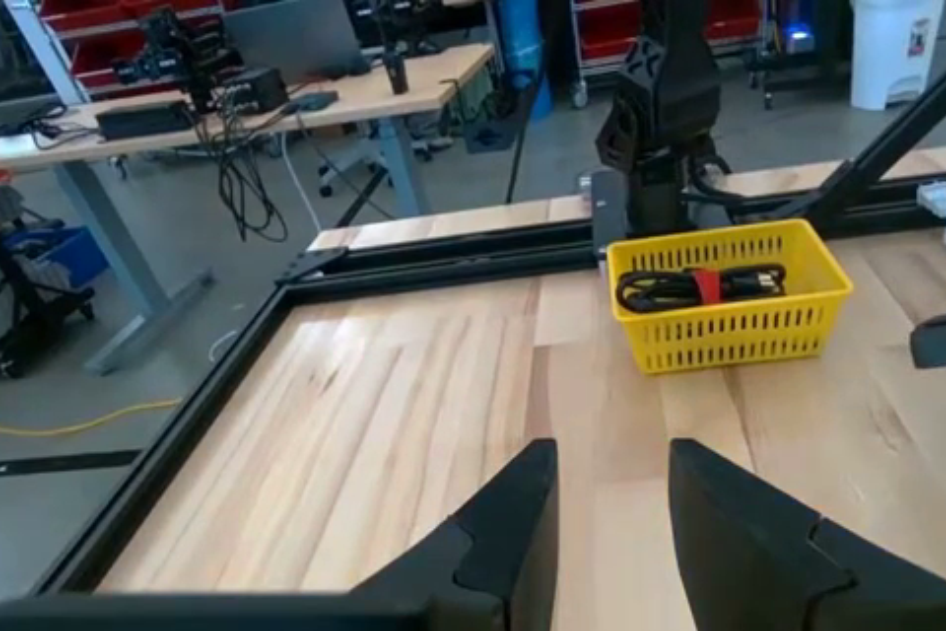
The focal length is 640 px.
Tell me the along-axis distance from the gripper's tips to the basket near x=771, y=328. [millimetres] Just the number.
306
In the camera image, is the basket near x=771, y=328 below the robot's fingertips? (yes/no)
no
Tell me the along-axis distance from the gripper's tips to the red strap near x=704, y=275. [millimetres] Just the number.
333
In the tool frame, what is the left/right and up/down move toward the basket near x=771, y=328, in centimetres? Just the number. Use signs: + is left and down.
(-12.8, 6.8)
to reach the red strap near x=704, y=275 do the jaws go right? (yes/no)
yes
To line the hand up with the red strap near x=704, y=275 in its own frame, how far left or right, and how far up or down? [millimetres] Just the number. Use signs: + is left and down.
(-88, 38)
